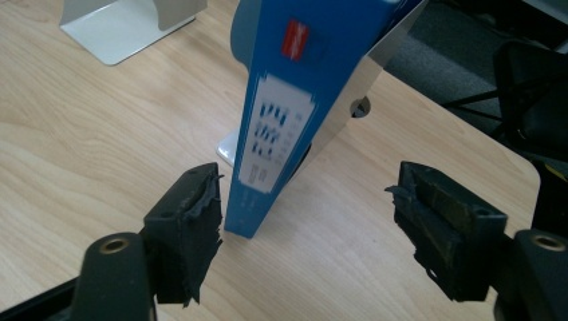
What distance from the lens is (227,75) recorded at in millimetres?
351

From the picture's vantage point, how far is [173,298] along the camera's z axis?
0.07m

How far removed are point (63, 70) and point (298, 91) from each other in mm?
341

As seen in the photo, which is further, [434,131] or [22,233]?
[434,131]

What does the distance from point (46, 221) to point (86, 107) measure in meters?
0.12

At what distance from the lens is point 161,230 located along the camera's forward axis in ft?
0.22

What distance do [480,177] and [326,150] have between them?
19.4cm

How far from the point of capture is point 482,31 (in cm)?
169.2

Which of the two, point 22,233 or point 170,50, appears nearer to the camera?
point 22,233

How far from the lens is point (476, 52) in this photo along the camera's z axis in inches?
62.37

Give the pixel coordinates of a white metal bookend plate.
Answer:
[365,80]

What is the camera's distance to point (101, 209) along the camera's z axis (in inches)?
10.10

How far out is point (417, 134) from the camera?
0.36 metres

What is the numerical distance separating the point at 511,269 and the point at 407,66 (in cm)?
156.0

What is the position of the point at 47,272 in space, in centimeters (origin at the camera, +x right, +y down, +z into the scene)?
(-18.6, 8.9, 22.8)

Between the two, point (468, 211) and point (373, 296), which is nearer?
point (468, 211)

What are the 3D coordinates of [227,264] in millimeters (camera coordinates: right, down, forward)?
(-49, 91, 254)

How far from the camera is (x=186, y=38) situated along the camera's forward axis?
367 mm
